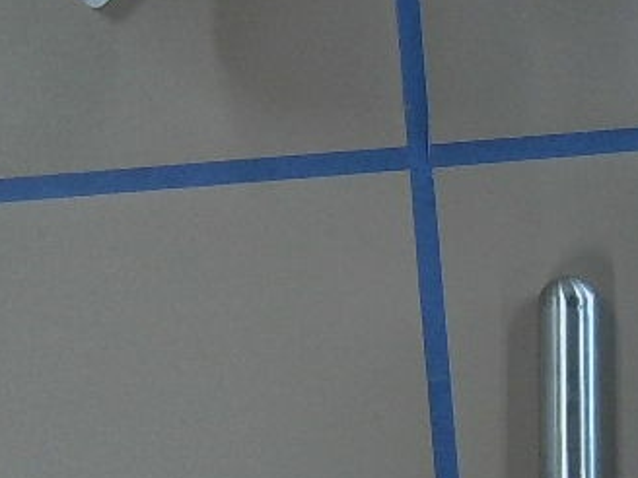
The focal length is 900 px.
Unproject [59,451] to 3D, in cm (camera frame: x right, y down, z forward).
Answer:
(-10.7, 8.8, 37.9)

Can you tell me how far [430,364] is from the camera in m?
0.372

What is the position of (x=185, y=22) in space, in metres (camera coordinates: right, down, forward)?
(-0.054, -0.089, 0.384)

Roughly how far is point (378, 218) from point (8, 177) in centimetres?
15.3

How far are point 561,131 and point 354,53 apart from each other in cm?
9.1

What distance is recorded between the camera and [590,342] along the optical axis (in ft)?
1.160

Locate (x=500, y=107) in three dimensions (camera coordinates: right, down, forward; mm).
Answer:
(76, -55, 375)

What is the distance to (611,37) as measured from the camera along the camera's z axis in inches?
14.73

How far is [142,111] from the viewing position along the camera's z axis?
1.257 feet

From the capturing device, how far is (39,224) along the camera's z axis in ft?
1.258

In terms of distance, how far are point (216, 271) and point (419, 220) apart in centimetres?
8.6

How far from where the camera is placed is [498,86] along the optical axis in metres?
0.376

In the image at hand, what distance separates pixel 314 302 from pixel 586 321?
0.111 metres

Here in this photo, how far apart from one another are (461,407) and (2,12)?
0.819ft

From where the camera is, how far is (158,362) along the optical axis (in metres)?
0.378

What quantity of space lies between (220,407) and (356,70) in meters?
0.150

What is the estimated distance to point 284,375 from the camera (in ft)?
1.231

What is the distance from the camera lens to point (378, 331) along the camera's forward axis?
0.374m
